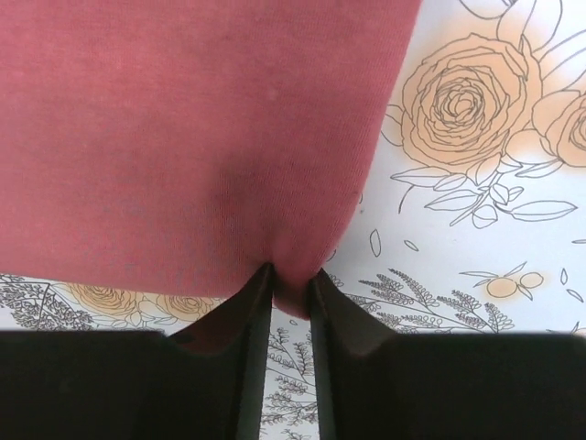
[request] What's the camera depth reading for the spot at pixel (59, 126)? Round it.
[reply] 4 inches
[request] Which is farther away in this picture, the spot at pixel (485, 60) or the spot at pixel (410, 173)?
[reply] the spot at pixel (410, 173)
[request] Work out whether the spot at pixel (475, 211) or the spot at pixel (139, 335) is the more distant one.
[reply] the spot at pixel (475, 211)
